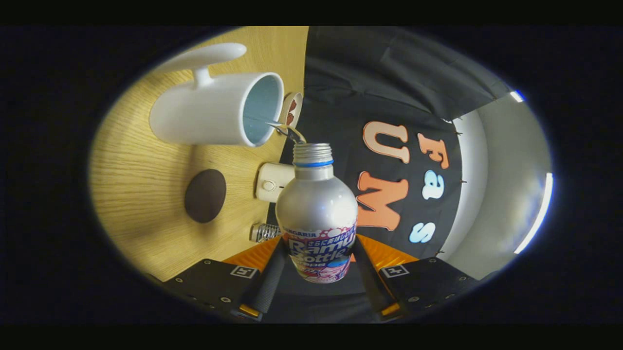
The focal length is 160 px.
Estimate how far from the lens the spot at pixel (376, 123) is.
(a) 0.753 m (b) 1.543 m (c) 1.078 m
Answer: (a) 0.753 m
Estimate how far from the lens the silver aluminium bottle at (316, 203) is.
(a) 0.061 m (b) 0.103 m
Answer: (b) 0.103 m
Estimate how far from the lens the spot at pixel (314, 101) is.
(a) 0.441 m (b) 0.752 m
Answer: (b) 0.752 m
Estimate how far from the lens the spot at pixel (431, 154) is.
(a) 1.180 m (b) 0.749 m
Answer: (b) 0.749 m
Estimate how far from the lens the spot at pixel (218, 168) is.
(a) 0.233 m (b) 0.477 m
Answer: (a) 0.233 m
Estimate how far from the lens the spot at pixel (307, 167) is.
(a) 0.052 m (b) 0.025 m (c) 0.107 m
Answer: (c) 0.107 m
